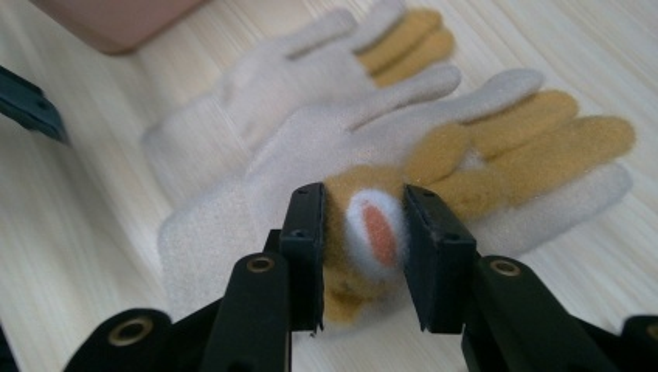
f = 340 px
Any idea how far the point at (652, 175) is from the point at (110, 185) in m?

I'd say 0.327 m.

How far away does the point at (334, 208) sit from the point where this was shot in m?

That's 0.083 m.

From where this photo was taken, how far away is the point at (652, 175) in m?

Looks like 0.195 m.

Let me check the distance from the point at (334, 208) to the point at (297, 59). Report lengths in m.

Approximately 0.151 m.

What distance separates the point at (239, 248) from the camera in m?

It's about 0.121 m away.

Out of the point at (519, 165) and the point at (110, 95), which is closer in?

That would be the point at (519, 165).

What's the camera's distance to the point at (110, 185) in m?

Estimated at 0.212 m.

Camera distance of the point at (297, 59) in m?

Maybe 0.206 m.

